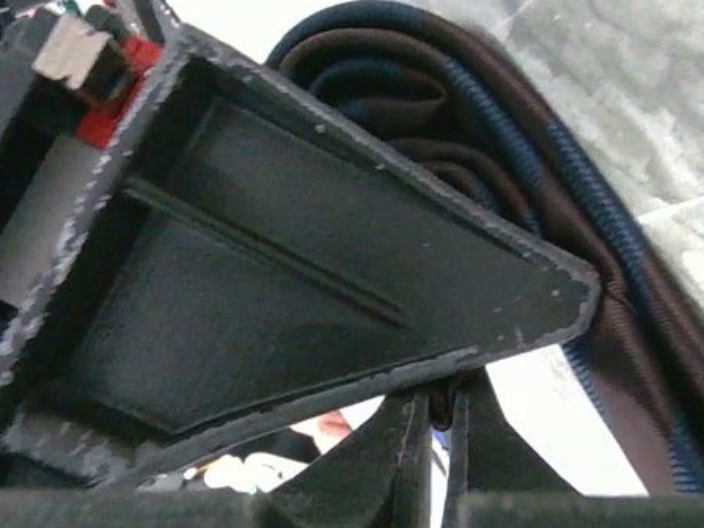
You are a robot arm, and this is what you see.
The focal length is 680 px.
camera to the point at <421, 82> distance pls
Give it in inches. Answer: Around 5.3 in.
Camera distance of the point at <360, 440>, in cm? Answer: Looks like 9.8 cm.
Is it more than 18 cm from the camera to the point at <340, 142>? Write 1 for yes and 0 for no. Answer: 0
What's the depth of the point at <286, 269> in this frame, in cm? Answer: Its depth is about 11.3 cm.
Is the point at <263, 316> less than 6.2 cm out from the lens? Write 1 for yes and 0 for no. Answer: 0
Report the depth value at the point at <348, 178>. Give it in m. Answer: Approximately 0.114 m.
